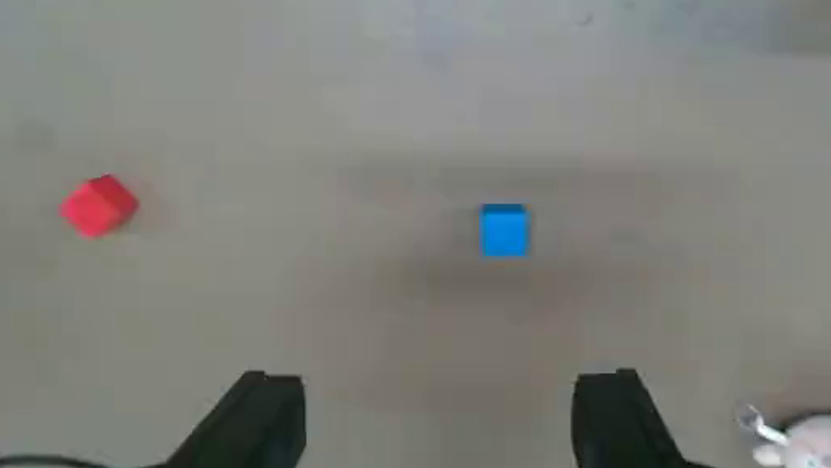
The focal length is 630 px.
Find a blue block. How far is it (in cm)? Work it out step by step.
Position in the image: (505, 222)
Endpoints: (505, 204), (505, 256)
Size in pixels = 256 - 204 = 52 px
Actual size: about 4.2 cm
Depth = focal length * actual size / size in pixels = 630 * 4.2 / 52 = 50.9 cm
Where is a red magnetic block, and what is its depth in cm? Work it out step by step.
Position in the image: (100, 206)
Endpoints: (80, 187), (118, 225)
Size in pixels = sqrt((118 - 80)^2 + (225 - 187)^2) = 54 px
Actual size: about 4.0 cm
Depth = focal length * actual size / size in pixels = 630 * 4.0 / 54 = 46.7 cm
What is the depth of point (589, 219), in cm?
52.9
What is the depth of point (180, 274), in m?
0.542
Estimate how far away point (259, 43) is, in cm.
50.2
